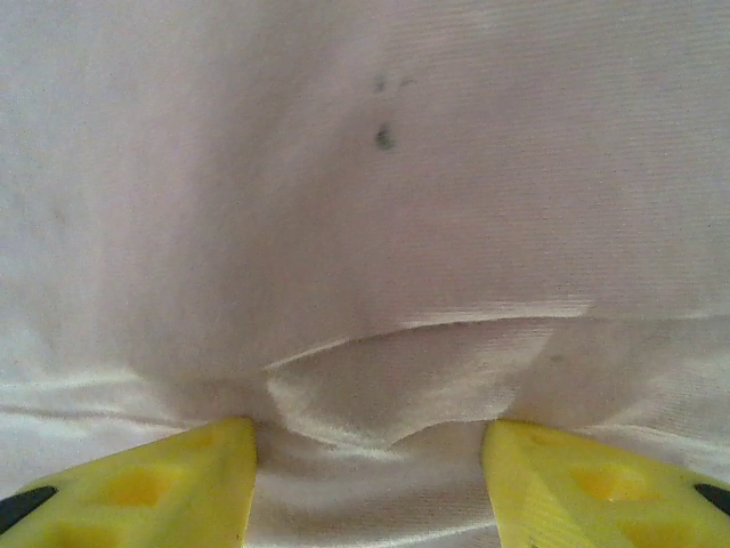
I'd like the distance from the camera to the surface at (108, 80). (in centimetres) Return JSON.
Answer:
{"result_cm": 7.1}
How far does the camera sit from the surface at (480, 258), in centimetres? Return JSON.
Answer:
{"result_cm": 7.3}
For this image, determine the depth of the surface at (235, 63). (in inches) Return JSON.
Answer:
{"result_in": 2.7}
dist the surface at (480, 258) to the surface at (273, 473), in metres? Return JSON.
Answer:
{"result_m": 0.060}
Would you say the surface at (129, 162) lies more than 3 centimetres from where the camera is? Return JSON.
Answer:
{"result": true}
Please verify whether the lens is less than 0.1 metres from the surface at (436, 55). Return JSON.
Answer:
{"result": true}
